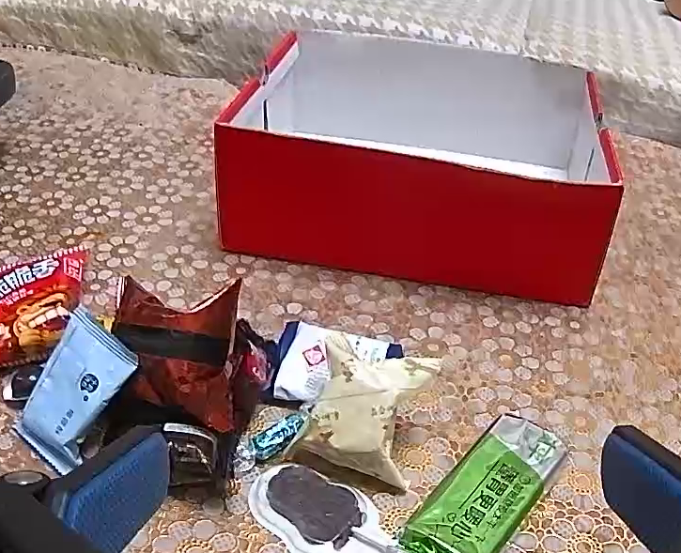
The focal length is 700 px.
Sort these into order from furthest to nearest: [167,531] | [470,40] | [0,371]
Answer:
[470,40] > [0,371] > [167,531]

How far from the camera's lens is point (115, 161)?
0.637m

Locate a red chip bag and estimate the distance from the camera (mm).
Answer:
[21,299], 431 mm

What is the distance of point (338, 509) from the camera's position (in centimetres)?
34.4

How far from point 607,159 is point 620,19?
3.338ft

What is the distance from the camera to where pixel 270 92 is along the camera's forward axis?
565mm

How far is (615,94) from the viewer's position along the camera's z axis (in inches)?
43.39

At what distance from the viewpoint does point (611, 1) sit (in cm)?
141.5

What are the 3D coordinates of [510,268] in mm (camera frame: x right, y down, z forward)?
(118, -6, 481)

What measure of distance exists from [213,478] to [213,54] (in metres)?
1.089

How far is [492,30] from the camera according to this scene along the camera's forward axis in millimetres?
1159

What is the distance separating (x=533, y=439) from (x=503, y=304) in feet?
0.464

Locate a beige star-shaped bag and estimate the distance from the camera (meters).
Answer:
(362, 408), 0.352 meters

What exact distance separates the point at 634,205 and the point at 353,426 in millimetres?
401

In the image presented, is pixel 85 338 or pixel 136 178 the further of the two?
pixel 136 178

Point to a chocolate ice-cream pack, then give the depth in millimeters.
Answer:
(315, 505), 345 millimeters

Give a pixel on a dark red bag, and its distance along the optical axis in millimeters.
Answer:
(188,355), 354 millimeters

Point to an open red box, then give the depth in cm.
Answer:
[413,214], 46.7 cm

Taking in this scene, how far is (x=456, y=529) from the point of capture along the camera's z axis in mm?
324

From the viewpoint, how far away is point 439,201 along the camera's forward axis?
1.498 ft

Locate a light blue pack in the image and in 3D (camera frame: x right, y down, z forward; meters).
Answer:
(77, 388), at (-0.146, 0.062, 0.367)

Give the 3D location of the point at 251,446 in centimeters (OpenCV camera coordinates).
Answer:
(-4.9, 9.3, 37.6)

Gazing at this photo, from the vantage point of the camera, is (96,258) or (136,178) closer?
(96,258)
